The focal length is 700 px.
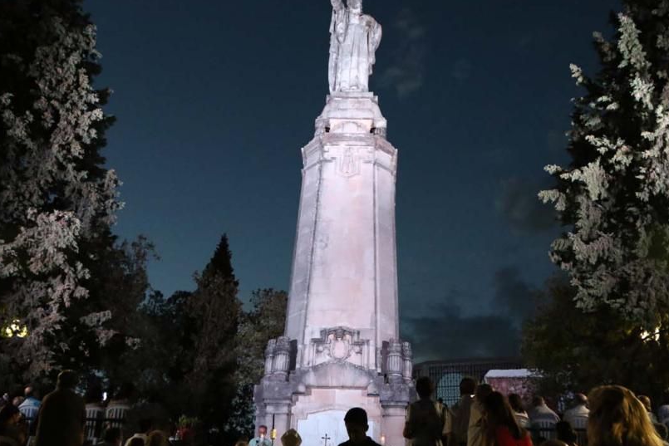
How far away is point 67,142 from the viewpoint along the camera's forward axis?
21.8 metres

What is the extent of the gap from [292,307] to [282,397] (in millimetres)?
3180

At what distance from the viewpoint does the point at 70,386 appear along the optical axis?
23.7 feet

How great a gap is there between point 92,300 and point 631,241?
1613cm

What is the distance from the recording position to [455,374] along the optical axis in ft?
177

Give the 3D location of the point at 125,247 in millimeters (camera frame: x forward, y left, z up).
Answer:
(27557, 8006, -939)

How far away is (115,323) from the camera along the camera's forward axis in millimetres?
23795

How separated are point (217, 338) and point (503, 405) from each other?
2909 cm

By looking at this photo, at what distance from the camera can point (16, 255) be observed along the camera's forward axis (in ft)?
65.6

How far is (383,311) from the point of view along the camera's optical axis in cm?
1899

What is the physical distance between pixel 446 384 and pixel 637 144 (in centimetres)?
3560

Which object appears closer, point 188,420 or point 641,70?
point 641,70

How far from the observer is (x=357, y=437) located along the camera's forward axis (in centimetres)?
541

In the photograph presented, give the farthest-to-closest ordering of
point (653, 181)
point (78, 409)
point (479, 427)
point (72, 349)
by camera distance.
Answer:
1. point (72, 349)
2. point (653, 181)
3. point (78, 409)
4. point (479, 427)

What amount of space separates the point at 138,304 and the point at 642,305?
60.2 feet

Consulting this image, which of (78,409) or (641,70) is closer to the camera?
(78,409)

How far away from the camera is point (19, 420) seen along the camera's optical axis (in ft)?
27.8

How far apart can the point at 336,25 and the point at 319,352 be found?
1114 cm

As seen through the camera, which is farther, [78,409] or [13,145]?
[13,145]

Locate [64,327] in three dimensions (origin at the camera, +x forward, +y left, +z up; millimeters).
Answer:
(20936, 7864, -3066)

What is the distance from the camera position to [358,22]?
75.4 feet

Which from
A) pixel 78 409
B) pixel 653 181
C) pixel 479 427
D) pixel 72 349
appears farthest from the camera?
pixel 72 349

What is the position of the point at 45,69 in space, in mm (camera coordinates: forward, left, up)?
(21946, 8750, 4654)
